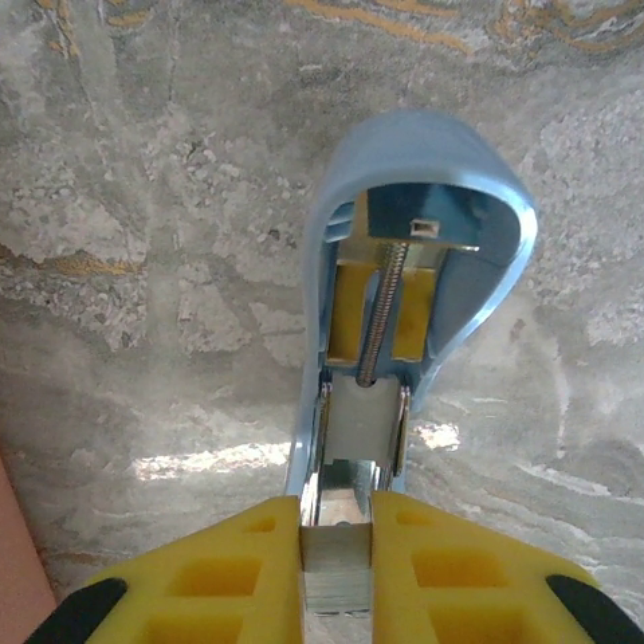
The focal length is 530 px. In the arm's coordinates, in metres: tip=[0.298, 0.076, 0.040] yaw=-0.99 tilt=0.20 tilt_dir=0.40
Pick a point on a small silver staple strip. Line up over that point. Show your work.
Small silver staple strip: pixel (338, 570)
Where the gripper would land: (336, 521)
Error right in the picture ≈ 0.000 m
Error up in the picture ≈ -0.002 m
Picture right, in the arm's axes = (cos(yaw), sin(yaw)) = (cos(-0.99), sin(-0.99)) = (0.549, -0.836)
Picture up, in the arm's axes = (-sin(yaw), cos(yaw)) = (0.836, 0.549)
Move = error right · picture right + error up · picture up = 0.000 · (0.549, -0.836) + (-0.002) · (0.836, 0.549) = (-0.002, -0.001) m
New position = tip + move = (0.298, 0.076) + (-0.002, -0.001) = (0.296, 0.075) m
Distance to move = √((-0.002)² + (-0.001)²) = 0.002 m
Lined up before the move (within 0.02 m)? 0.002 < 0.02, so yes
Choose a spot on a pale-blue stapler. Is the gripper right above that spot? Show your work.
Pale-blue stapler: pixel (416, 256)
Where the gripper would land: (336, 521)
Error right in the picture ≈ 0.014 m
Error up in the picture ≈ 0.046 m
Picture right, in the arm's axes = (cos(yaw), sin(yaw)) = (cos(-0.99), sin(-0.99)) = (0.549, -0.836)
Picture up, in the arm's axes = (-sin(yaw), cos(yaw)) = (0.836, 0.549)
Move = error right · picture right + error up · picture up = 0.014 · (0.549, -0.836) + 0.046 · (0.836, 0.549) = (0.046, 0.014) m
New position = tip + move = (0.298, 0.076) + (0.046, 0.014) = (0.344, 0.090) m
Distance to move = √(0.046² + 0.014²) = 0.048 m
Lined up (within 0.02 m)? 0.048 ≥ 0.02, so no
